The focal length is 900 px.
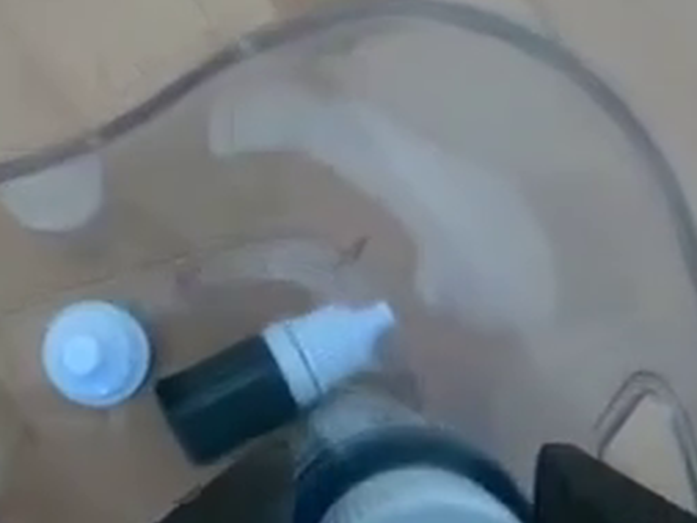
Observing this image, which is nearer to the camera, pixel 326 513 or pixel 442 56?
pixel 326 513

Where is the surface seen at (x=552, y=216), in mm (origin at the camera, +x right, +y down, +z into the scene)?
(43, -9, 192)

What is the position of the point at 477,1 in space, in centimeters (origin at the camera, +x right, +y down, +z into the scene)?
(2.7, -5.5, 19.5)

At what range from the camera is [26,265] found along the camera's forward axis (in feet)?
0.586

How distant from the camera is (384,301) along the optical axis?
0.611 feet

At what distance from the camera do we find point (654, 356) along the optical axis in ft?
0.629

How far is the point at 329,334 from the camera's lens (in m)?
0.173

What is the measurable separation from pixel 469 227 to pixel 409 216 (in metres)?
0.013

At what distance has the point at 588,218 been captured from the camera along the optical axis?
0.193m

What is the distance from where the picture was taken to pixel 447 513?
86 mm

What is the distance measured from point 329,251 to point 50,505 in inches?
2.99

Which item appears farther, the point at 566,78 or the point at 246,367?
the point at 566,78

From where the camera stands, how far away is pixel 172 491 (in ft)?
0.583

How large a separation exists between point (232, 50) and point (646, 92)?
3.49 inches

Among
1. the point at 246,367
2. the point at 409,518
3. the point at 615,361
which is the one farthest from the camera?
the point at 615,361

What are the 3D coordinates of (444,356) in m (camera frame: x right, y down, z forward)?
(0.020, 0.020, 0.187)

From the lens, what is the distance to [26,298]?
0.178 metres

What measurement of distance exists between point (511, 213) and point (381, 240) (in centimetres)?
2.8

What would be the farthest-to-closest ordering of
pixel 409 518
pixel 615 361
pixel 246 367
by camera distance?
pixel 615 361 > pixel 246 367 > pixel 409 518

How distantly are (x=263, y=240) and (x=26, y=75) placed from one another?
58 millimetres

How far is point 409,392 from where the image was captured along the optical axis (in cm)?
18.5

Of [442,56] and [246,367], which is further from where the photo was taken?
[442,56]
